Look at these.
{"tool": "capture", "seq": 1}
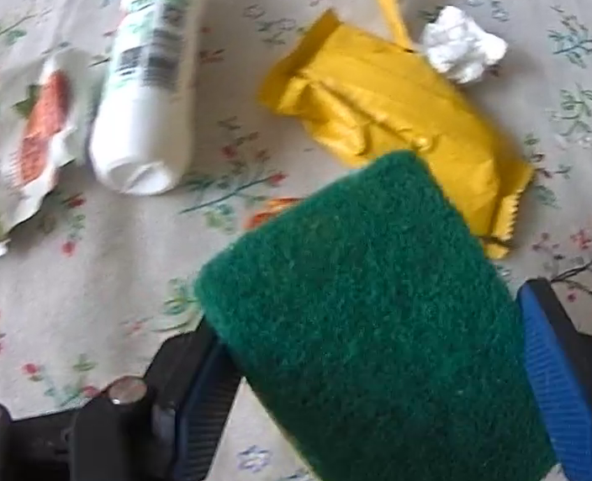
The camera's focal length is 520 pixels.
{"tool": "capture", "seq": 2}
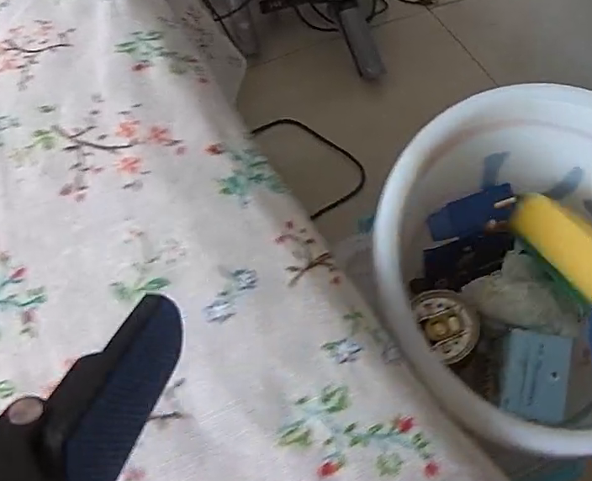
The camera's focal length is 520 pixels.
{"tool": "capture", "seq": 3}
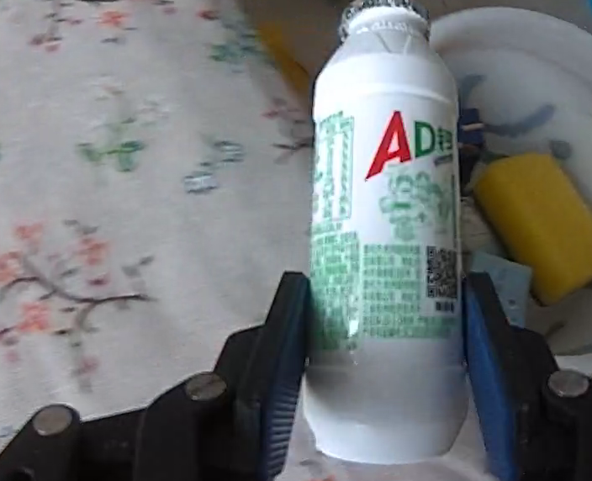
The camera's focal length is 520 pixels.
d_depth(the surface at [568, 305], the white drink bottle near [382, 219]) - 7 inches.
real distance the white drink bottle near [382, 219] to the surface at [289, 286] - 1 inch.
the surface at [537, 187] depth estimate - 11 inches.
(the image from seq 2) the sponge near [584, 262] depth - 11 inches.
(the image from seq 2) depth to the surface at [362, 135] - 24 inches.
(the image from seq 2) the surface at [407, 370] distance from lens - 7 inches.
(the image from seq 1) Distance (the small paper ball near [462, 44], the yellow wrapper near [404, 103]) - 2 inches.
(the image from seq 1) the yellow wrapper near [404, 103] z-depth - 8 inches.
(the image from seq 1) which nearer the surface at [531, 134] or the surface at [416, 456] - The surface at [416, 456].
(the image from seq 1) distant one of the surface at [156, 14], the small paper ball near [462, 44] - The small paper ball near [462, 44].
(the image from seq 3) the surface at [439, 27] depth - 9 inches.
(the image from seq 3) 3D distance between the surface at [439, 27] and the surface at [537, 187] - 5 inches.
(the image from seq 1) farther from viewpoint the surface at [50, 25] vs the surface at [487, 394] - The surface at [50, 25].
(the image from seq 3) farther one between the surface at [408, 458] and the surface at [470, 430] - The surface at [470, 430].
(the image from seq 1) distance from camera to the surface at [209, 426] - 3 inches.
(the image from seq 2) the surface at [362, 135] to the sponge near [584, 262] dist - 15 inches.
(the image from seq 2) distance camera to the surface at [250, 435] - 7 inches.
